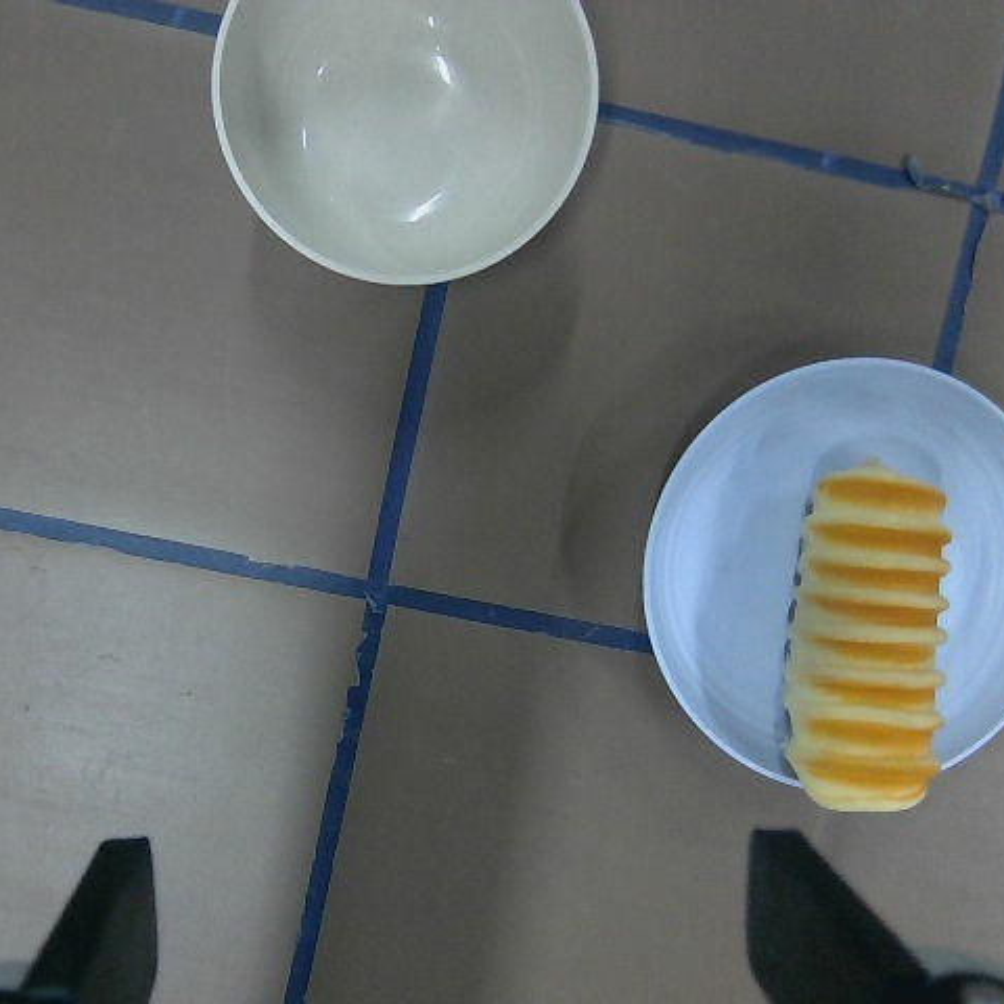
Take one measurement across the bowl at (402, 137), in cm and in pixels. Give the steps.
Actual span ≈ 14.5 cm
Edge pixels: (220, 142), (588, 142)
Apparent span = 588 - 220 = 368 px
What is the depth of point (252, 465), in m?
0.453
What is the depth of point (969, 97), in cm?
45.3
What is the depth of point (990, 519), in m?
0.462
